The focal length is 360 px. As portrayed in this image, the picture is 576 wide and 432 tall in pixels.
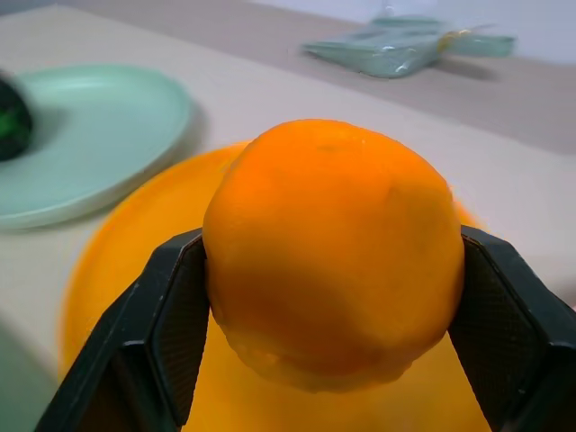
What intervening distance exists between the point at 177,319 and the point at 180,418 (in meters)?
0.02

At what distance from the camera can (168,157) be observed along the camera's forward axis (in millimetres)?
244

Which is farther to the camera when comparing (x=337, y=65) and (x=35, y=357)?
(x=337, y=65)

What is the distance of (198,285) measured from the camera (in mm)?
78

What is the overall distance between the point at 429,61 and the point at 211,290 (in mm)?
401

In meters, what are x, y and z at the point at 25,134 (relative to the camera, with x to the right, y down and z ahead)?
(-0.185, -0.057, 0.253)

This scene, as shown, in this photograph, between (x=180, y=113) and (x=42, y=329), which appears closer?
(x=42, y=329)

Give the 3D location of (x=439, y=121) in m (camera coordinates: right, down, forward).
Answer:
(0.133, -0.079, 0.303)

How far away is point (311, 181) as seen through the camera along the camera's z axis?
7.2 cm

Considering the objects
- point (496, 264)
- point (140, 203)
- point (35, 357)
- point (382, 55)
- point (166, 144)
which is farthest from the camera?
point (382, 55)

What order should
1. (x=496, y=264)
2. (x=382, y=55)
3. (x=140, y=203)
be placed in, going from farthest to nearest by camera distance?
(x=382, y=55) → (x=140, y=203) → (x=496, y=264)

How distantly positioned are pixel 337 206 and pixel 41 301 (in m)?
0.17

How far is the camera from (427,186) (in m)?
0.07

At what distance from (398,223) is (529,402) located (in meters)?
0.04

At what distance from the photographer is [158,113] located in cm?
29.9

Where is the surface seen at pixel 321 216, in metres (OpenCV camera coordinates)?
(0.007, 0.000, 0.069)

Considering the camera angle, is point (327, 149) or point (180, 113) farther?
point (180, 113)

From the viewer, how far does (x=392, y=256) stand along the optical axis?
0.07 m

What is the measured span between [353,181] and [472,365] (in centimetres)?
4.6

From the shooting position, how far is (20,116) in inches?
9.75

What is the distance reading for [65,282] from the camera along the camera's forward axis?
183 mm

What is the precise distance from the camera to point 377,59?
0.37 m

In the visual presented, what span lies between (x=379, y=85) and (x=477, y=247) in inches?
12.55
